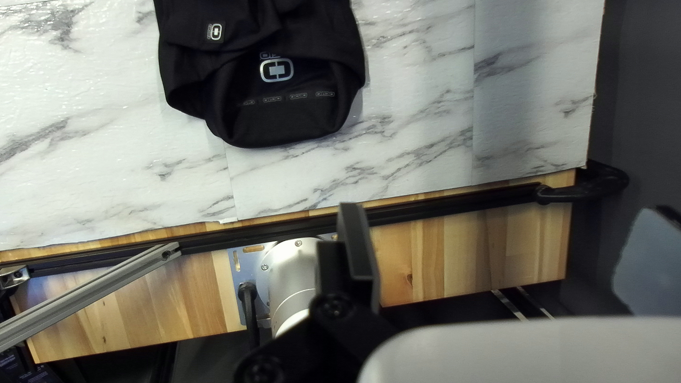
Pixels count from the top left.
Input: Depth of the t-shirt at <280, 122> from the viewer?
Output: 549 mm
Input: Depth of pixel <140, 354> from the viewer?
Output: 1113 mm
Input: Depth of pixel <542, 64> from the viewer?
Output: 604 mm
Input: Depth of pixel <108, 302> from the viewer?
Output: 615 mm
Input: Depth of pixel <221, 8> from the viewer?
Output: 487 mm
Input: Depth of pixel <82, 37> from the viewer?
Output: 499 mm
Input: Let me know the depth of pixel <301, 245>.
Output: 600 mm
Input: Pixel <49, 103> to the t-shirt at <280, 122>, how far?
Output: 257 mm
